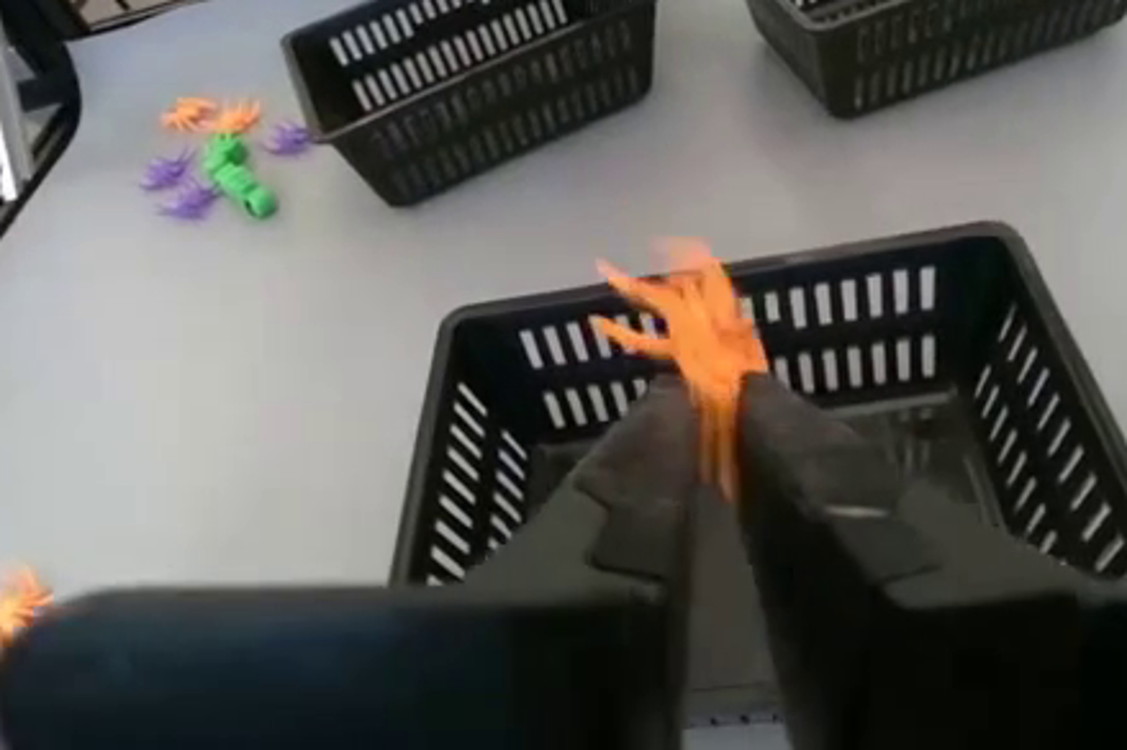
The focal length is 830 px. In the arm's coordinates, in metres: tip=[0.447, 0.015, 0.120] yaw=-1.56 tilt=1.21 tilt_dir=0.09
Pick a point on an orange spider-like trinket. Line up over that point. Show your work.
Orange spider-like trinket: at (21, 594)
Going straight down, the gripper lands at: (789, 749)
Offset right in the picture ≈ -0.233 m
Offset up in the picture ≈ 0.062 m
Picture right, in the arm's axes = (cos(yaw), sin(yaw)) = (cos(-1.56), sin(-1.56)) = (0.011, -1.000)
Picture up, in the arm's axes = (-sin(yaw), cos(yaw)) = (1.000, 0.011)
Move = offset right * picture right + offset up * picture up = -0.233 * (0.011, -1.000) + 0.062 * (1.000, 0.011) = (0.059, 0.234) m
Goal = tip + move = (0.447, 0.015) + (0.059, 0.234) = (0.506, 0.249) m
Length of the move = sqrt(0.059^2 + 0.234^2) = 0.241 m
Lined up already (within 0.02 m)? 0.241 >= 0.02, so no
